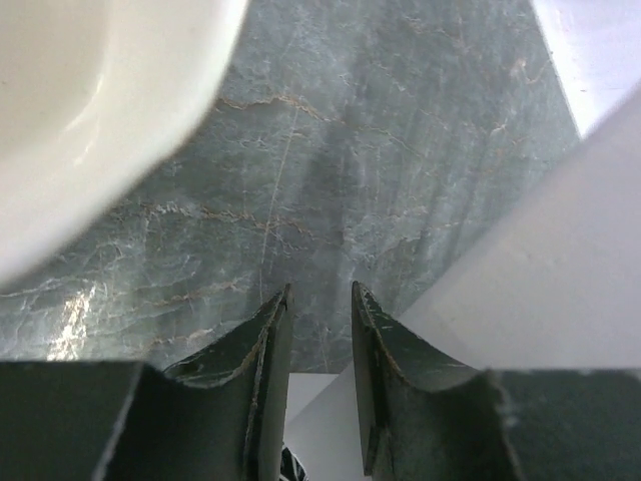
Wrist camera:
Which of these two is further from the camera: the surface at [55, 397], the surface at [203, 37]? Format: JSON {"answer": "surface at [203, 37]"}
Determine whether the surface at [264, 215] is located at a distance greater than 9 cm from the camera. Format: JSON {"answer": true}
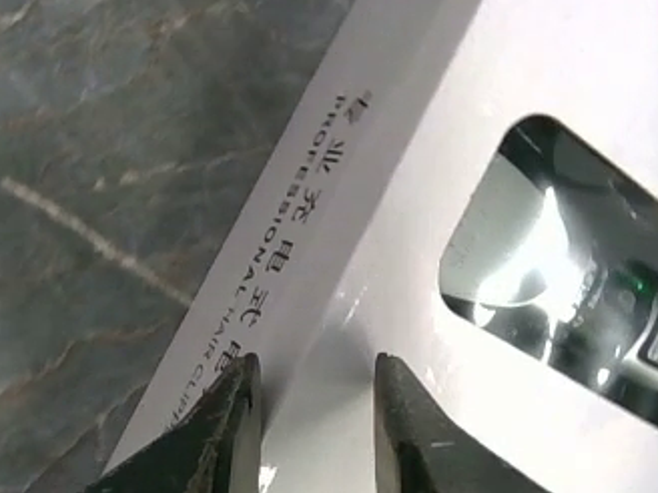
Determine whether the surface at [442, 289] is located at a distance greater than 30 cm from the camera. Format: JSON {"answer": false}
